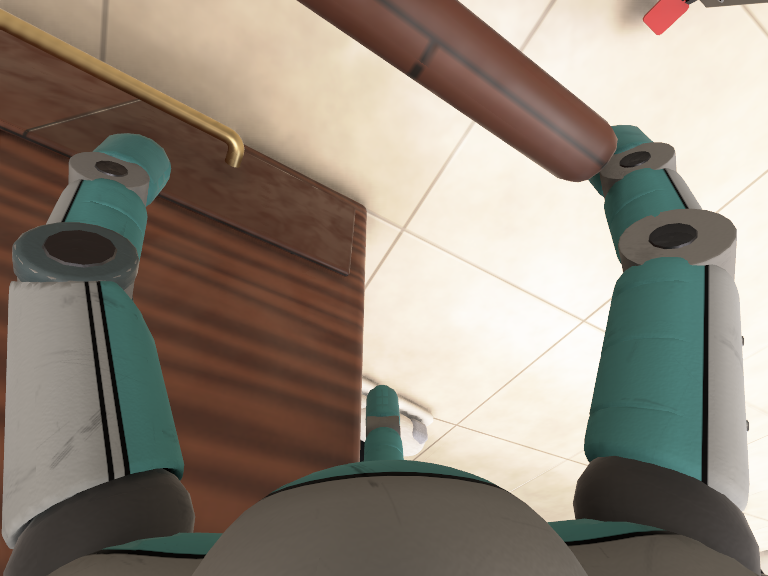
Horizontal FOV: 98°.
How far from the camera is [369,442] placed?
0.608 ft

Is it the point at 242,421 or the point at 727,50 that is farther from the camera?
the point at 727,50

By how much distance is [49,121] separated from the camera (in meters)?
0.286

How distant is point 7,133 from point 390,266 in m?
0.473

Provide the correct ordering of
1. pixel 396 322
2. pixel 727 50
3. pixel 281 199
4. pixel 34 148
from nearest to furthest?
pixel 34 148, pixel 281 199, pixel 727 50, pixel 396 322

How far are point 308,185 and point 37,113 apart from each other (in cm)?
25.9

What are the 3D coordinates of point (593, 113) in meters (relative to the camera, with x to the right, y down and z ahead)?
(0.055, -0.046, 0.087)

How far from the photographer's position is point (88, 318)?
0.067 meters

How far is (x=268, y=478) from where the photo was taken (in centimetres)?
18.0

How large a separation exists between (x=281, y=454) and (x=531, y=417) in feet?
2.991

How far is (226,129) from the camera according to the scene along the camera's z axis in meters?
0.339

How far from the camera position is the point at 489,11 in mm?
398

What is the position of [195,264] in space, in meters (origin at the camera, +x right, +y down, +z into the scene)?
(-0.149, -0.019, 0.264)

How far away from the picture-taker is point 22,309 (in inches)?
2.62

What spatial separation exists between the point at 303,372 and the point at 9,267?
0.180 m

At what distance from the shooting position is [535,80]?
0.264 ft

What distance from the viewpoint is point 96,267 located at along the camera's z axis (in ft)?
0.251

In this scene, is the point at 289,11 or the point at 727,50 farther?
the point at 727,50

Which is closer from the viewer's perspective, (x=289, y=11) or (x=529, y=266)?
(x=289, y=11)

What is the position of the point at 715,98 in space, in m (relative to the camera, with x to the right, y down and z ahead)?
(0.457, -0.261, 0.461)

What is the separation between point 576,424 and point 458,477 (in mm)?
1134

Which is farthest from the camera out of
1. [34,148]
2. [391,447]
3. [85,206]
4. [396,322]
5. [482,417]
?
[482,417]

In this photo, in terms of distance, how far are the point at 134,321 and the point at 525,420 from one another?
1.040m
